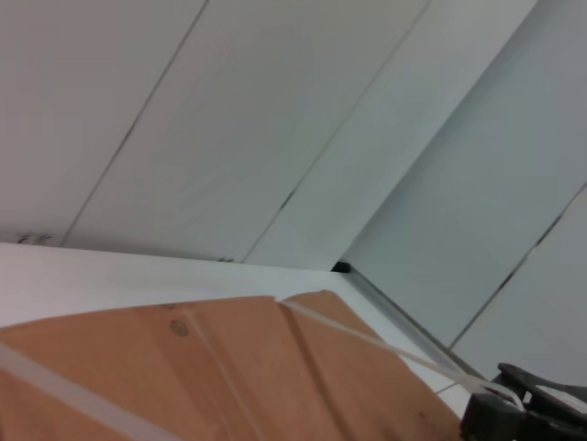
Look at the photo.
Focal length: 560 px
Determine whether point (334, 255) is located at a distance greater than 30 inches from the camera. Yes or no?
yes

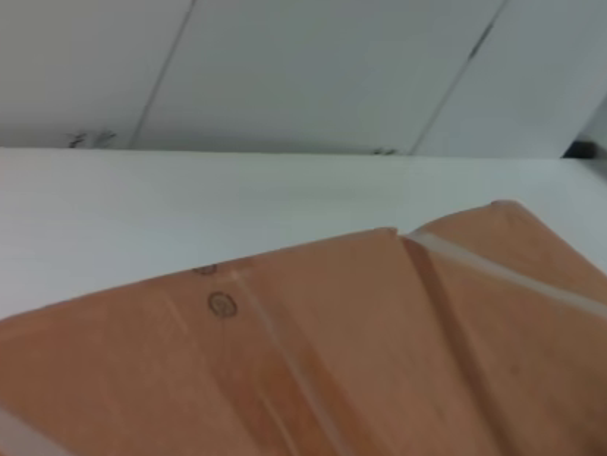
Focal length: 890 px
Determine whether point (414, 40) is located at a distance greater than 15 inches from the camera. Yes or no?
yes

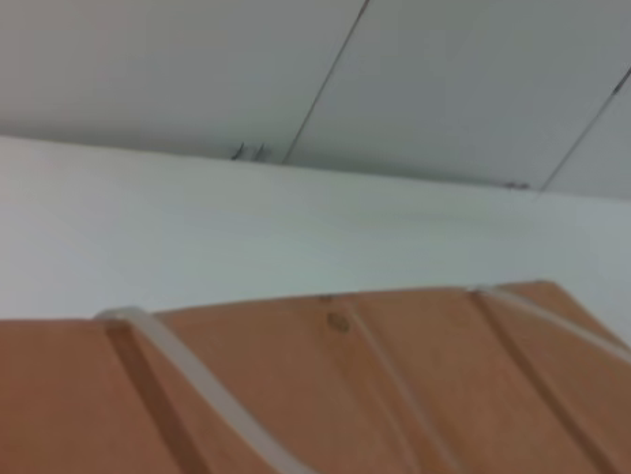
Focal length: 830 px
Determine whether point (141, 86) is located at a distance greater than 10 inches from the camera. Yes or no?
yes

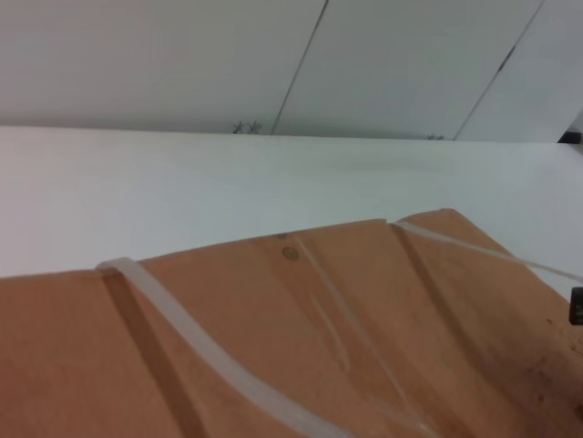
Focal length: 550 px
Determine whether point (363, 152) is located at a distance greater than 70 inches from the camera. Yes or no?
no

